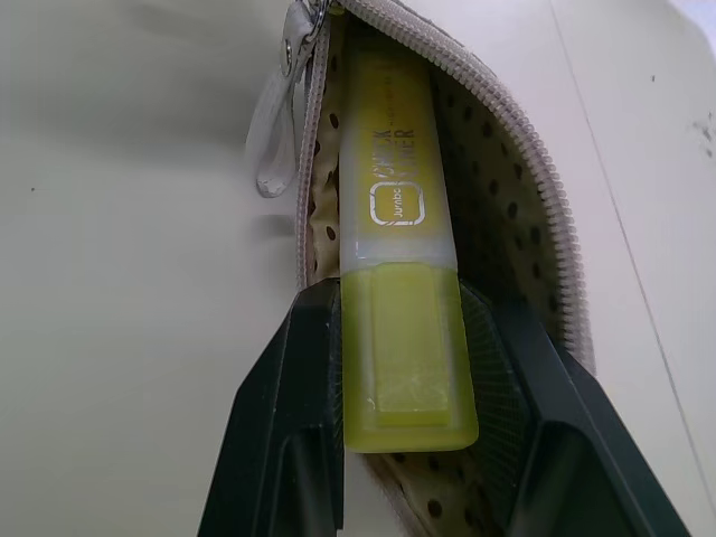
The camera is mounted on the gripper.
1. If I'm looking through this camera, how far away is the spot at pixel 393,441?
7.9 centimetres
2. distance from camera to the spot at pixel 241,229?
16.0 centimetres
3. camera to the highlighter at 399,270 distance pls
9.2 centimetres
